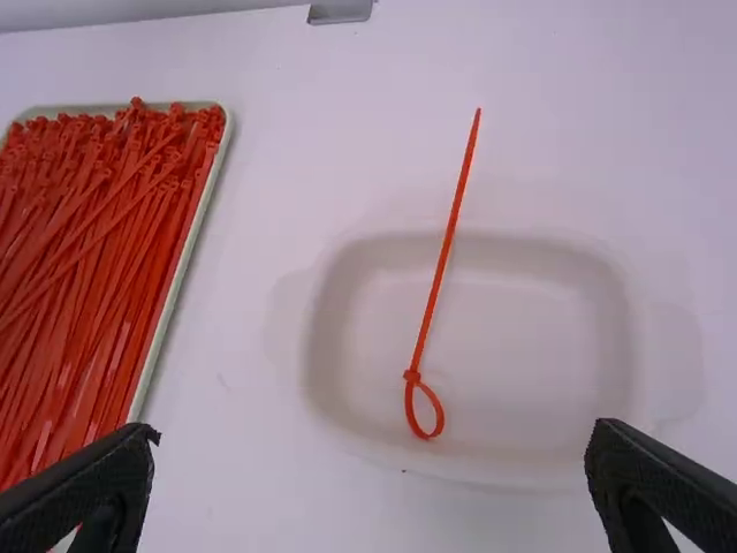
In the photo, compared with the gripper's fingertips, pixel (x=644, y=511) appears lower.
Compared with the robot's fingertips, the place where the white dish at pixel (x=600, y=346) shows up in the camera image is higher.
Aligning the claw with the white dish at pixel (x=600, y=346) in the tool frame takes 0.135 metres right and 0.078 metres down.
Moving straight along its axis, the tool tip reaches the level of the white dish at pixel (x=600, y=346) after 0.154 metres.
